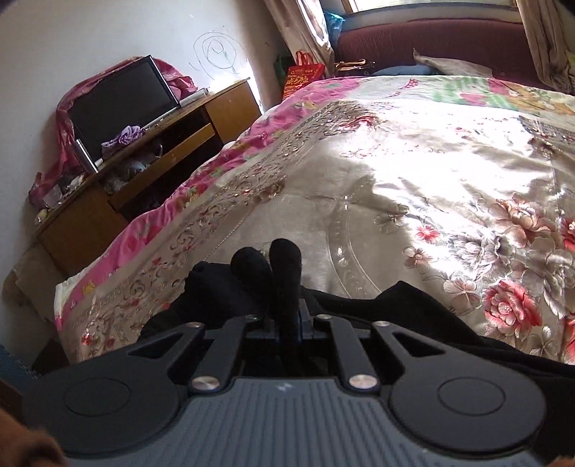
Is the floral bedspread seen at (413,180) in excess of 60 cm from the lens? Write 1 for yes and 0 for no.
0
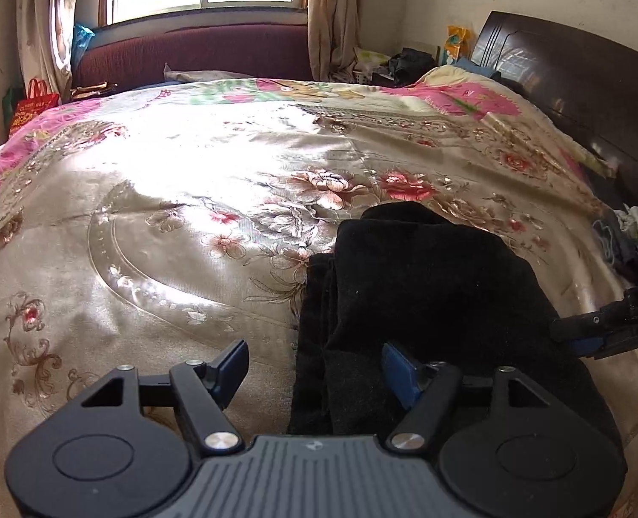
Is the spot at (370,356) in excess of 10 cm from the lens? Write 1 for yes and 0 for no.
1
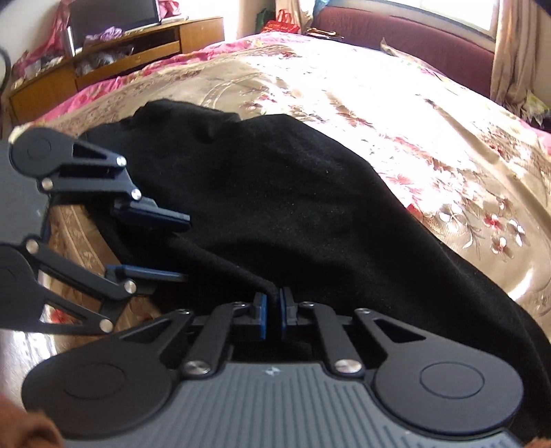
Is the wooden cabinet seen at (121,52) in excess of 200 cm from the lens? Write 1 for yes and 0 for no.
0
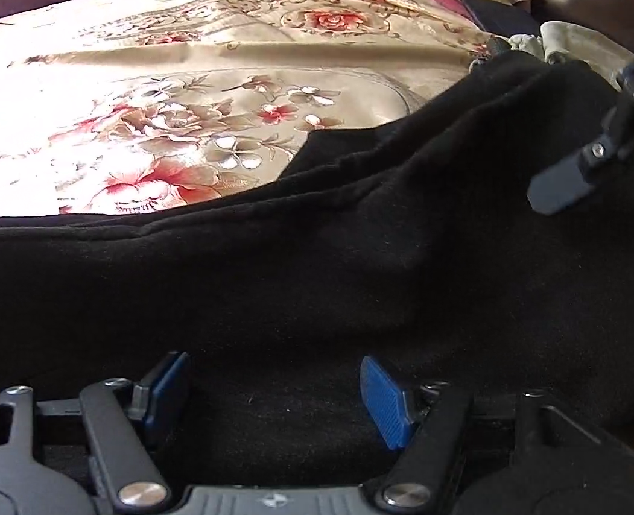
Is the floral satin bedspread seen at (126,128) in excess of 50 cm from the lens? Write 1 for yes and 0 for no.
0
